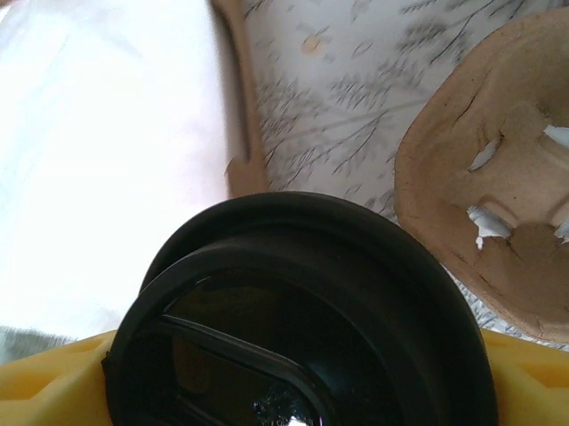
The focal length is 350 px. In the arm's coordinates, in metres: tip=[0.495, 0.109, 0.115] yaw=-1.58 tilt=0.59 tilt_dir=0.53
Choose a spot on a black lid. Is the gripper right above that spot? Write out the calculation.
Black lid: at (289, 308)
Spot straight below the gripper: (291, 344)
Offset right in the picture ≈ 0.008 m
Offset up in the picture ≈ 0.016 m
Picture right, in the arm's axes = (cos(yaw), sin(yaw)) = (cos(-1.58), sin(-1.58)) = (-0.009, -1.000)
Picture up, in the arm's axes = (-sin(yaw), cos(yaw)) = (1.000, -0.009)
Move = offset right · picture right + offset up · picture up = 0.008 · (-0.009, -1.000) + 0.016 · (1.000, -0.009) = (0.016, -0.008) m
Goal = tip + move = (0.495, 0.109) + (0.016, -0.008) = (0.511, 0.101) m
Distance to move = √(0.016² + (-0.008)²) = 0.018 m
Lined up (within 0.02 m)? 0.018 < 0.02, so yes
